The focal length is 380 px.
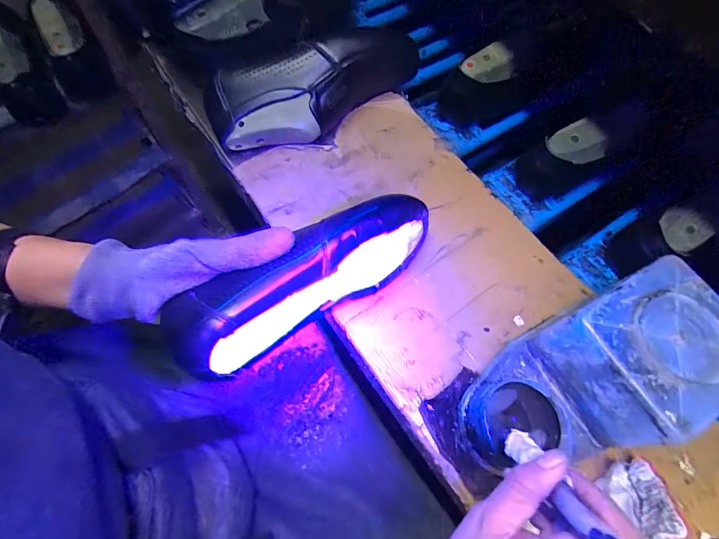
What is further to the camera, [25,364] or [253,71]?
[253,71]

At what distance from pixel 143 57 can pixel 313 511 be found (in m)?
0.637

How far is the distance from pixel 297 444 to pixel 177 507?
0.567 feet

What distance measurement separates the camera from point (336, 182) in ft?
1.465

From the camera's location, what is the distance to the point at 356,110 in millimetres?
491

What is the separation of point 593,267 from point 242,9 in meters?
0.512

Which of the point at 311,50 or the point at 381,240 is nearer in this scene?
the point at 381,240

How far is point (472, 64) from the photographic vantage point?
1.514 feet

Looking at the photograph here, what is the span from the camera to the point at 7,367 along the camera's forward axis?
0.240 m

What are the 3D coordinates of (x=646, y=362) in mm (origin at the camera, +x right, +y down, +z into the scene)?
(193, 63, 258)

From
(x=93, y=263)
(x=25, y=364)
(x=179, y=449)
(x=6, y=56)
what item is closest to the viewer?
(x=25, y=364)

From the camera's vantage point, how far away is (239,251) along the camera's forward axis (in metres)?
0.289

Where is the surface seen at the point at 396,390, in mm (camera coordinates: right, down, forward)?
(34, 112, 355)

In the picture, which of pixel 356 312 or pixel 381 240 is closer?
pixel 381 240

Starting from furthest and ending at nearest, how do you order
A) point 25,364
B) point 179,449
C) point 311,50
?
point 311,50 > point 179,449 > point 25,364

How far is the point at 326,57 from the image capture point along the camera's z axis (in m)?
0.411

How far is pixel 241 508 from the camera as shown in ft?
1.293

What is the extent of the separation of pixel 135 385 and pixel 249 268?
7.90 inches

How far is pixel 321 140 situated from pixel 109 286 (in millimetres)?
276

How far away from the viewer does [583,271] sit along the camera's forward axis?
44.7cm

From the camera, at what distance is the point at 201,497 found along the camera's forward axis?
36.7 centimetres

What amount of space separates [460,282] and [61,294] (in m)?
0.354

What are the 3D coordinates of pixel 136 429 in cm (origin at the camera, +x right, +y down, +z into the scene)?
(-19.9, 14.2, 34.1)
